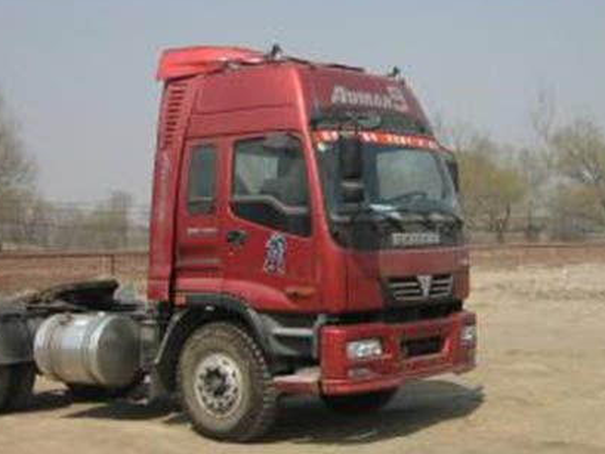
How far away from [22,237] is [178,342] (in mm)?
38142

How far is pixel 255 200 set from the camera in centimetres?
991

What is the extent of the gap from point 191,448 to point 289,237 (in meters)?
2.02

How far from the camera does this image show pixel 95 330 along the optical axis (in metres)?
11.3

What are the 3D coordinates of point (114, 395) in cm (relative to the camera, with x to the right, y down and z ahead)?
(-208, 186, 1244)

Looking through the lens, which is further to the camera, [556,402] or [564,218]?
[564,218]

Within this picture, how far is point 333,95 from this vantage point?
10.1 m

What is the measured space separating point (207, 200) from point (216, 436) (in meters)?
2.13

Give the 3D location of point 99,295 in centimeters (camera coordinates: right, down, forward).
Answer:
(-225, 75, 1247)

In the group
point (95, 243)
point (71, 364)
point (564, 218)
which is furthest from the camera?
point (564, 218)

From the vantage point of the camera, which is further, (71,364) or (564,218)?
(564,218)

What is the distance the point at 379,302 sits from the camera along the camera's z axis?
9.64m

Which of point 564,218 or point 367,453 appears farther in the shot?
point 564,218

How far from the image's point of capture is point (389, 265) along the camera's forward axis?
969 cm

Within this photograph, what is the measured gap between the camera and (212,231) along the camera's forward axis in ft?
33.5

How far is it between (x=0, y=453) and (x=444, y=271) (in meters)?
4.25

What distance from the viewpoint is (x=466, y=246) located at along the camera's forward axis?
1092 centimetres

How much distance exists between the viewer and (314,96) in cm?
988

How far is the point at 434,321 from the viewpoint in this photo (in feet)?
33.8

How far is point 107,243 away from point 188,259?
33.8 m

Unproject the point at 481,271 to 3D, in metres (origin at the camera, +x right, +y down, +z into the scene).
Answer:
(6.88, 1.70, 43.34)

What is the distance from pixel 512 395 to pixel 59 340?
4.91 m

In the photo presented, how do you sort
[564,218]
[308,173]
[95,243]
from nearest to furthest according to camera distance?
[308,173] < [95,243] < [564,218]
